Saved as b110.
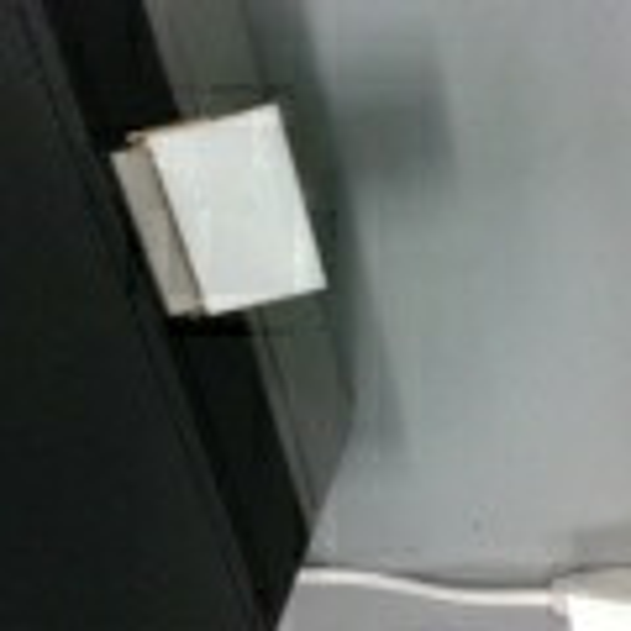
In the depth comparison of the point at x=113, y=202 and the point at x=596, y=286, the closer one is the point at x=113, y=202.
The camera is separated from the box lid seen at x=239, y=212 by 0.188 m.
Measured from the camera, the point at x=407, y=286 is 0.306 m away.
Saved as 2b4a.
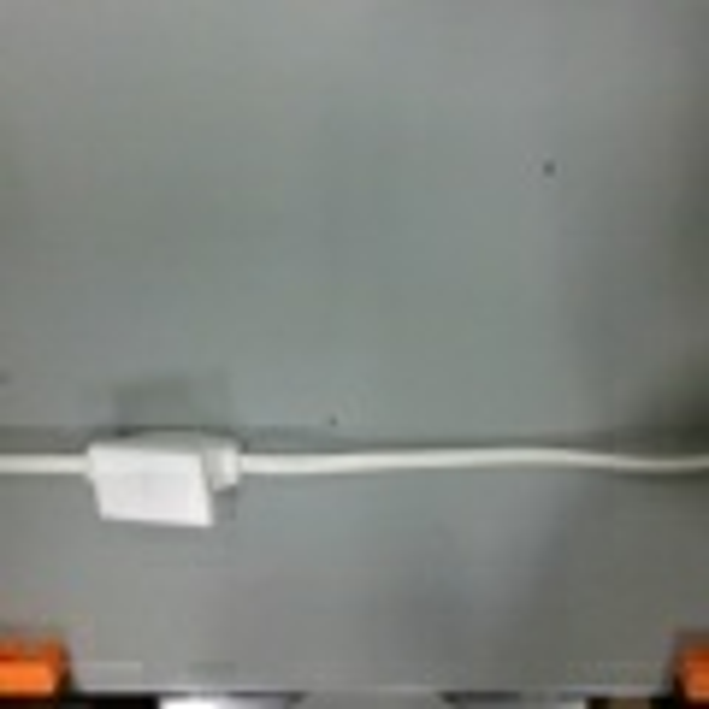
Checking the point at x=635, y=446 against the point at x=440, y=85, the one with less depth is the point at x=440, y=85.
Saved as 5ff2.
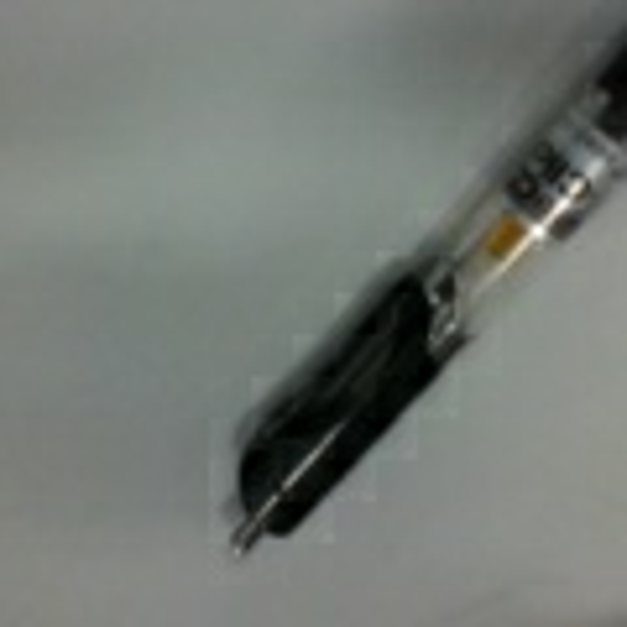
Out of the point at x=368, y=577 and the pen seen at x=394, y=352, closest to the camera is the pen seen at x=394, y=352.
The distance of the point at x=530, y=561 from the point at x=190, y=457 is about 0.066 m.
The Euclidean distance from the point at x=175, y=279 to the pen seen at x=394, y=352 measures 0.038 m.
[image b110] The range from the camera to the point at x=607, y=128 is 0.263 m.
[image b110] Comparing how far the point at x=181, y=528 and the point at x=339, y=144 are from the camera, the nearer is the point at x=181, y=528.
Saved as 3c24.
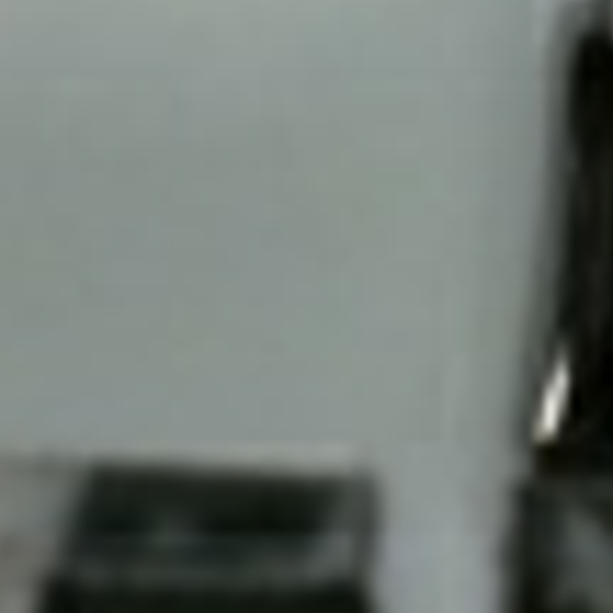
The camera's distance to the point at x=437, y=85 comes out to 0.141 m.
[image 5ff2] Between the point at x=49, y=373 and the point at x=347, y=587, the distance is 0.069 m.
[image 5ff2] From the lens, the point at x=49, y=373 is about 0.138 m away.
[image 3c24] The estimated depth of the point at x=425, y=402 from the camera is 0.155 m.
